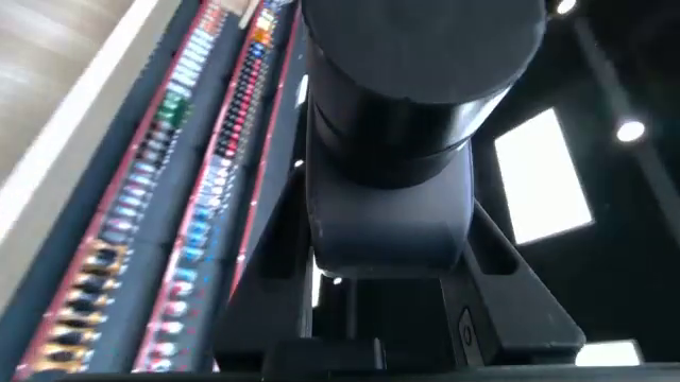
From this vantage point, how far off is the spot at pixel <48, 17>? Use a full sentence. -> From the look of it, the spot at pixel <48, 17> is 631 mm from the camera.
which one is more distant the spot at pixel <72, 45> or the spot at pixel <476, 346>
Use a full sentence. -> Of the pair the spot at pixel <72, 45> and the spot at pixel <476, 346>, the one farther out is the spot at pixel <72, 45>.
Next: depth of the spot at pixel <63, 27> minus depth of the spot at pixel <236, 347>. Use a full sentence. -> Along the optical axis, the spot at pixel <63, 27> is offset behind the spot at pixel <236, 347> by 574 mm.
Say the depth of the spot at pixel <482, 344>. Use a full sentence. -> In this image, the depth of the spot at pixel <482, 344> is roughly 75 mm.
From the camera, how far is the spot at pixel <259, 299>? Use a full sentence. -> The camera is separated from the spot at pixel <259, 299> by 78 mm.
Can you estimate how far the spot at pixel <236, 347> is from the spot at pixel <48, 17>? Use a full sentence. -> distance from the spot at pixel <48, 17> to the spot at pixel <236, 347> is roughly 838 mm
